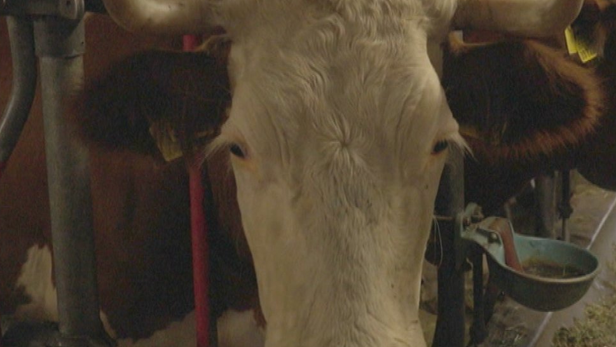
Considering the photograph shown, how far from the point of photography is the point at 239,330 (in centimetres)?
195

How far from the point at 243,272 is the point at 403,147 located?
20.5 inches

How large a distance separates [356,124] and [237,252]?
479 millimetres

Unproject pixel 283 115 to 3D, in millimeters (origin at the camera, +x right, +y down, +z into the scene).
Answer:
(-35, -84, 1456)

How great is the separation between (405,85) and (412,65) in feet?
0.13

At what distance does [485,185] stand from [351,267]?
59.9 inches

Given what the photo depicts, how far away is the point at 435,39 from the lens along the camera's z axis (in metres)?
1.63

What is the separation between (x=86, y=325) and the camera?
152cm

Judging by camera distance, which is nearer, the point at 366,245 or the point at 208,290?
the point at 366,245

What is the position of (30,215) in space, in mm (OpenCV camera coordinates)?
(-571, 86, 2040)

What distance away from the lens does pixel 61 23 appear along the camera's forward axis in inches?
56.1

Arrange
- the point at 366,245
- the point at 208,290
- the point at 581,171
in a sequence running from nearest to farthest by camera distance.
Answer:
the point at 366,245 → the point at 208,290 → the point at 581,171

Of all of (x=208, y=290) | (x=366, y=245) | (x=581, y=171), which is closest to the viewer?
(x=366, y=245)

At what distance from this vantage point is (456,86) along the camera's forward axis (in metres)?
1.75

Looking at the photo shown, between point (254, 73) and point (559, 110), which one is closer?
point (254, 73)

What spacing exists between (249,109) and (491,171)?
1444 millimetres

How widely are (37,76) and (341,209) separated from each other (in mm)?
591

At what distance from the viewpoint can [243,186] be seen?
156cm

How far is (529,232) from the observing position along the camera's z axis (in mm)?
4637

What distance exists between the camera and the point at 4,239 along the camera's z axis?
2089mm

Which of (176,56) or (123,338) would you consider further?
(123,338)

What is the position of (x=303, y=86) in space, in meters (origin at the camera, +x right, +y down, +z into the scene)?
(-0.01, -0.13, 1.46)

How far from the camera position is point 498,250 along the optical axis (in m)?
2.29
